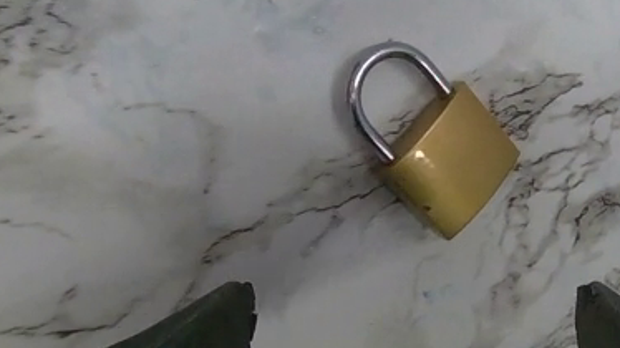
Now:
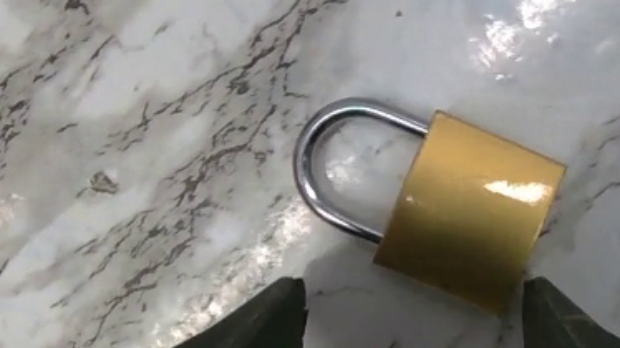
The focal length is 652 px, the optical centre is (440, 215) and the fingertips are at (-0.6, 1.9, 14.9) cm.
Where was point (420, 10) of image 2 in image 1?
[217, 3]
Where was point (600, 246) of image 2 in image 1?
[287, 253]
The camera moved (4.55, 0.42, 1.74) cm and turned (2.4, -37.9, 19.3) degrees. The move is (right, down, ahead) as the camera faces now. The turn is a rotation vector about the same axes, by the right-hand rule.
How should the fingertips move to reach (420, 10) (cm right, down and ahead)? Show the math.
Same point in image 1: (217, 3)
Lens distortion: small
Corrected for the turn = (217, 3) rotated by (-2.4, 37.9, -19.3) degrees = (604, 48)
Parallax in x = 604 - 420 = 184 px
Pixels from centre = 604 - 440 = 164 px
Depth = (focal length · move right - pixels from centre · move ahead) / parallax = (652 · 4.55 - 164 · 1.74) / 184 = (2966.6 - 285.36) / 184 = 2681.24 / 184 = 14.6 cm
Right of the camera = (x - centre x) · depth / focal length = (420 - 440) · 14.6 / 652 = -0.4 cm
Down from the camera = (y - centre y) · depth / focal length = (10 - 215) · 14.6 / 652 = -4.6 cm
From the fingertips = (right, down, depth) - fingertips = (-0.4, -4.6, 14.6) - (-0.6, 1.9, 14.9) = (0.2, -6.5, -0.3) cm
Between the fingers? no
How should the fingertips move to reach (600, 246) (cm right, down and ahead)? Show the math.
Same point in image 1: (287, 253)
Lens distortion: small
Corrected for the turn = (287, 253) rotated by (-2.4, 37.9, -19.3) degrees = (761, 259)
Parallax in x = 761 - 600 = 161 px
Pixels from centre = 761 - 440 = 321 px
Depth = (focal length · move right - pixels from centre · move ahead) / parallax = (652 · 4.55 - 321 · 1.74) / 161 = (2966.6 - 558.54) / 161 = 2408.06 / 161 = 15.0 cm
Right of the camera = (x - centre x) · depth / focal length = (600 - 440) · 15.0 / 652 = 3.7 cm
Down from the camera = (y - centre y) · depth / focal length = (246 - 215) · 15.0 / 652 = 0.7 cm
From the fingertips = (right, down, depth) - fingertips = (3.7, 0.7, 15.0) - (-0.6, 1.9, 14.9) = (4.3, -1.2, 0.1) cm
Between the fingers? maybe
